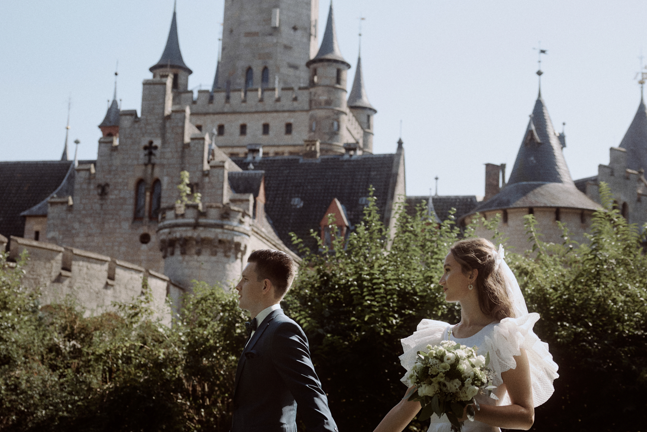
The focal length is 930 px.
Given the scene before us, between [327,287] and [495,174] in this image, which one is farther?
[495,174]

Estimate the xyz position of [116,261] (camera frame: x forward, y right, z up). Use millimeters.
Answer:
(21342, -4800, -1065)

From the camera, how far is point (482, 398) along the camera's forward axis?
4132 millimetres

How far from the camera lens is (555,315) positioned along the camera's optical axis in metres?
12.8

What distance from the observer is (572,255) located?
14052mm

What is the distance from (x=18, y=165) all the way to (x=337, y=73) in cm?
2617

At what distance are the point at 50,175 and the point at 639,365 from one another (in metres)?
29.7

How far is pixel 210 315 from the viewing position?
47.0ft

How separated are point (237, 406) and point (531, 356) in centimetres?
142

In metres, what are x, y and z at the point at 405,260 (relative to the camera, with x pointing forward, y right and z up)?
(13.14, 1.16, -0.63)

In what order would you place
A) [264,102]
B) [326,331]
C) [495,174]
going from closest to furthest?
[326,331] → [495,174] → [264,102]

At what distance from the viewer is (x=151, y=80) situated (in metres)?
33.5

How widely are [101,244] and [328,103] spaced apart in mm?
29103

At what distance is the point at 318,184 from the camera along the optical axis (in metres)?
38.6

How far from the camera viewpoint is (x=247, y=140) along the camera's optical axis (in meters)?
59.8

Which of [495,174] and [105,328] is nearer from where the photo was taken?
[105,328]

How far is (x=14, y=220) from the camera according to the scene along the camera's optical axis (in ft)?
112

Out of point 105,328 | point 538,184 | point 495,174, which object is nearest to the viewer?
point 105,328

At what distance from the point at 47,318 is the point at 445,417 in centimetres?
1215

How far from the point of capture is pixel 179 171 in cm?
3173

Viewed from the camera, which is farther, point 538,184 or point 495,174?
point 495,174

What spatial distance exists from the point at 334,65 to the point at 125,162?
2860cm

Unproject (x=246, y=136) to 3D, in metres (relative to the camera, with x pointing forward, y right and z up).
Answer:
(60.11, -5.01, 5.16)
